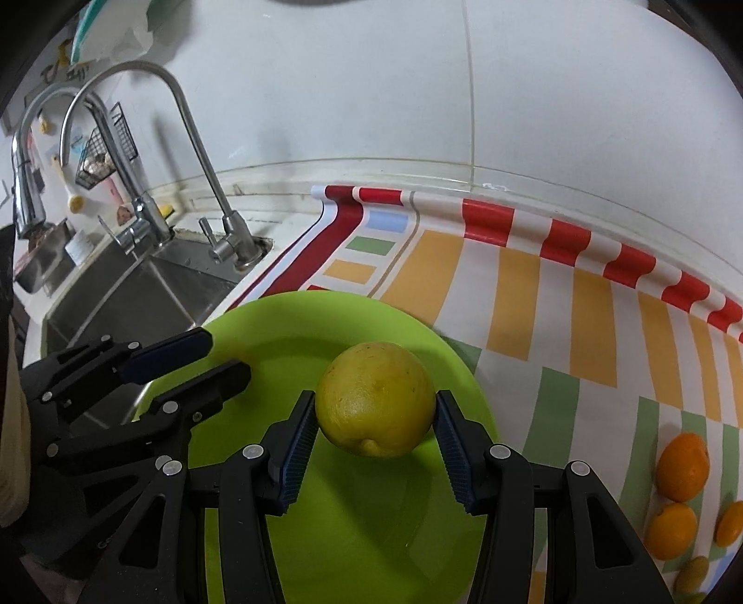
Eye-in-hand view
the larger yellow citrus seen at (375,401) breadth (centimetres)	4.5
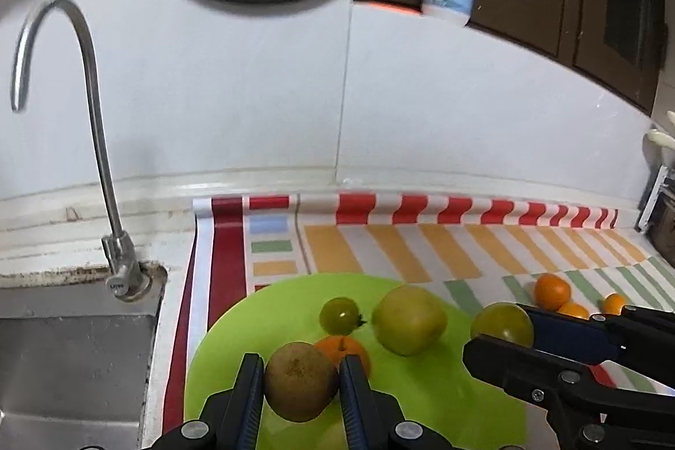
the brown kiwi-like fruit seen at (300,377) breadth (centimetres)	2.4
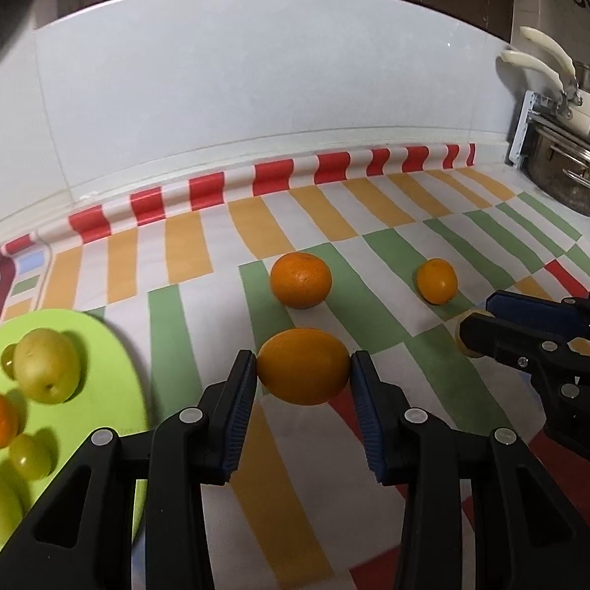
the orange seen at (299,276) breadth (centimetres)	4.2
